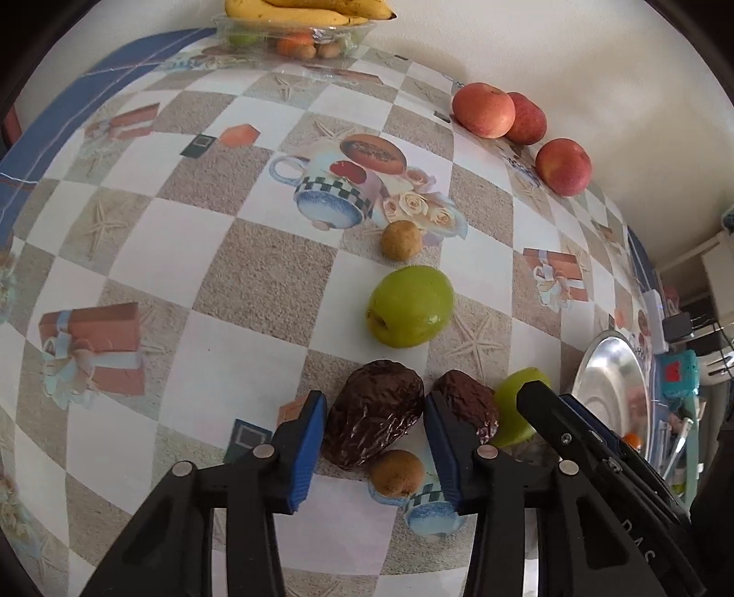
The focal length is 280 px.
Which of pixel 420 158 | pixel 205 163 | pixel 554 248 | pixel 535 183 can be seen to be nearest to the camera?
pixel 205 163

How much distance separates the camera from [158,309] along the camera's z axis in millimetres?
115

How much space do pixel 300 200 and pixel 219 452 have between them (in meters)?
0.147

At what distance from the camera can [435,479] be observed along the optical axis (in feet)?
0.454

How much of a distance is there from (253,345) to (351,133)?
0.567 ft

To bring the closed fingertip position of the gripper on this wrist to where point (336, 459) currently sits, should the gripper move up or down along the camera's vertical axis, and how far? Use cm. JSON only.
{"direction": "down", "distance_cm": 2.5}

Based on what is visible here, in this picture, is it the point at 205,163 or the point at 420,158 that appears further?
the point at 420,158

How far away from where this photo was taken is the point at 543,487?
6.1 centimetres

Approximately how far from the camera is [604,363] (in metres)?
0.209

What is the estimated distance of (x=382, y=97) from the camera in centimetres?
21.2

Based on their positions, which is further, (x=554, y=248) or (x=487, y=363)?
(x=554, y=248)

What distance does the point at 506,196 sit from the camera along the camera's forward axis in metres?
0.217

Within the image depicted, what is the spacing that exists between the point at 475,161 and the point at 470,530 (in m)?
0.294

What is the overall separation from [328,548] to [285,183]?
213 mm

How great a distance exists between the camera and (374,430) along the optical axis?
0.366 feet

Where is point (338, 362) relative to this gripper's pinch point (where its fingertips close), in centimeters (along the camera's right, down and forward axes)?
(-1.6, -1.5, 1.0)

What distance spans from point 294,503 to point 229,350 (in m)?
0.084

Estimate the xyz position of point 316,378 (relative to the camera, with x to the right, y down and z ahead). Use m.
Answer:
(-0.027, 0.027, 0.134)

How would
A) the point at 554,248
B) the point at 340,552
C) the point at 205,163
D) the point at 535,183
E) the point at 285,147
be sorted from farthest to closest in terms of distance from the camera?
the point at 535,183, the point at 554,248, the point at 285,147, the point at 205,163, the point at 340,552

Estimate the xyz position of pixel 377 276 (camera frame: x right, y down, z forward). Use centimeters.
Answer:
(0.4, -2.6, 16.0)

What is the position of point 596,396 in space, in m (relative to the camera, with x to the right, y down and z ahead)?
(0.221, 0.072, 0.205)

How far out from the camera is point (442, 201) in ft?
0.629

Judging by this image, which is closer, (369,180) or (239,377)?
(239,377)

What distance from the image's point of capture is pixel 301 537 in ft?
0.355

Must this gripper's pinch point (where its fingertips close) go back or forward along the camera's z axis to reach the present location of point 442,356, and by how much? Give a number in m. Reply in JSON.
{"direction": "forward", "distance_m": 0.030}

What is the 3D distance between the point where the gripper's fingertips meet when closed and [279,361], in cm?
4.7

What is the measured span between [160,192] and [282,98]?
0.429 ft
